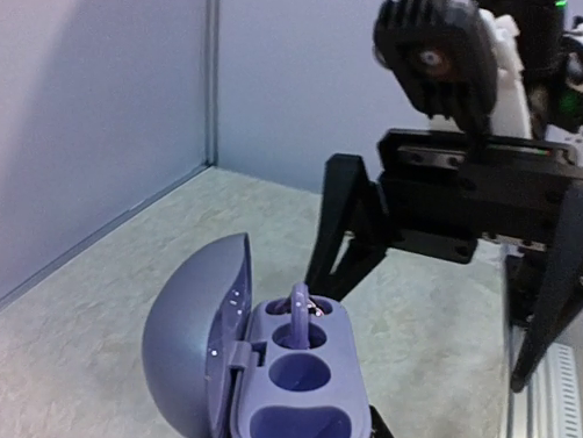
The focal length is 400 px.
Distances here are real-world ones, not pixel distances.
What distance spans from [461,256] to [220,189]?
72.2cm

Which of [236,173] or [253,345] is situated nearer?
[253,345]

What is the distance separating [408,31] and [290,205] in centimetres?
71.3

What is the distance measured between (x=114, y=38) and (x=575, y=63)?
27.18 inches

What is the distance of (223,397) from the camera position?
0.070 m

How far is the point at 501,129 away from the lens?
0.541ft

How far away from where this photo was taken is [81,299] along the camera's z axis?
1.772ft

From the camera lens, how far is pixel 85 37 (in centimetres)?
55.7

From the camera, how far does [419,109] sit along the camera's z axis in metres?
0.148

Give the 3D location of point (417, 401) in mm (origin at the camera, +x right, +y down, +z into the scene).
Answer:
(154, 223, 433)

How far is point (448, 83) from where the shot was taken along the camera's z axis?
12.8 centimetres

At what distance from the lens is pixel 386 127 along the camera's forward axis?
0.814 meters

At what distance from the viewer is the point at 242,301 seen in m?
0.093

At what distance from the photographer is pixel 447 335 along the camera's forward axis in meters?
0.531

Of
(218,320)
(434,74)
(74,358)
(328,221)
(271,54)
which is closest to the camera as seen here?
(218,320)

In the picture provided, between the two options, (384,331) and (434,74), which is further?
(384,331)

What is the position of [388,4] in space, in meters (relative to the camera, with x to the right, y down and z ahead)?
(0.033, -0.073, 0.118)

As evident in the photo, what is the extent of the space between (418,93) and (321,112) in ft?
2.447

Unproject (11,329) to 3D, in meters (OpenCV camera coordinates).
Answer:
(-0.411, 0.161, 0.464)

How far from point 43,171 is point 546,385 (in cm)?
83.4

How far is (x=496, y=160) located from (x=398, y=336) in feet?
1.397

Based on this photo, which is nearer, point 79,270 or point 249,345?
point 249,345

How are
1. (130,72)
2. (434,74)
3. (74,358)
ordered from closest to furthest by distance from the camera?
1. (434,74)
2. (74,358)
3. (130,72)
